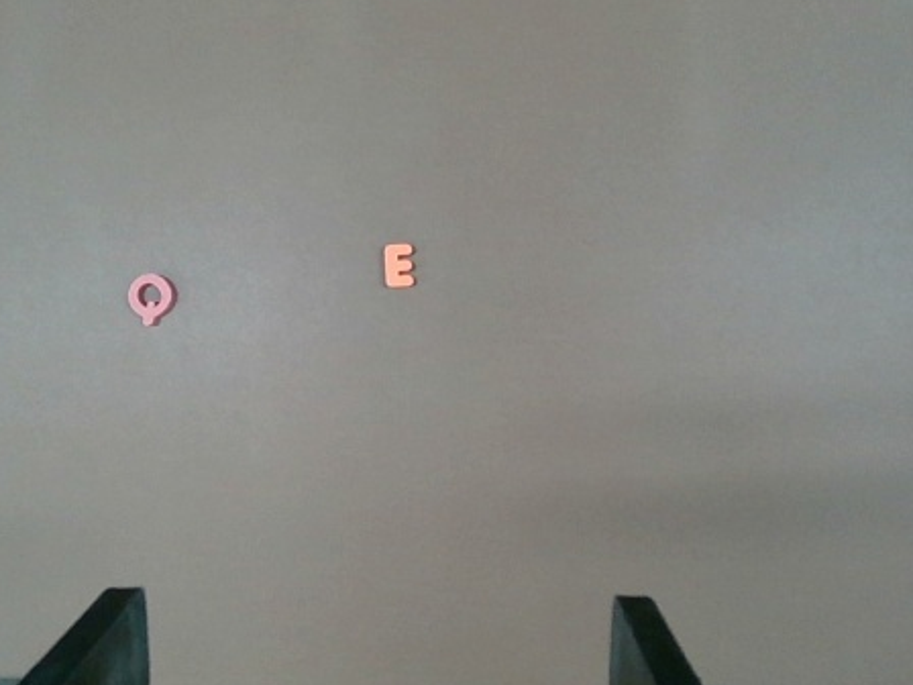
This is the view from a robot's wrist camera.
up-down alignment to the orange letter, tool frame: Up by 7.6 centimeters.
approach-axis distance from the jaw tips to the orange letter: 44.3 centimeters.
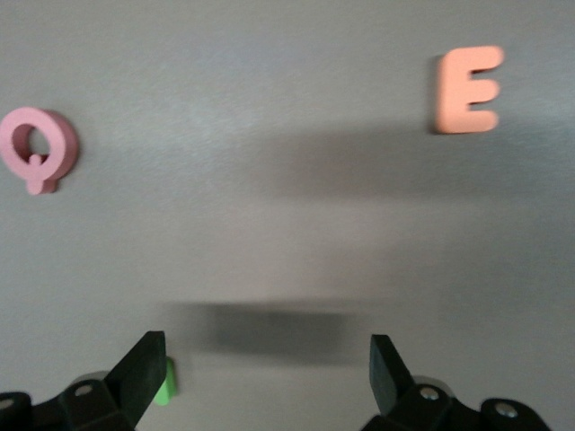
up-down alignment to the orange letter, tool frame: Up by 11.5 centimeters.
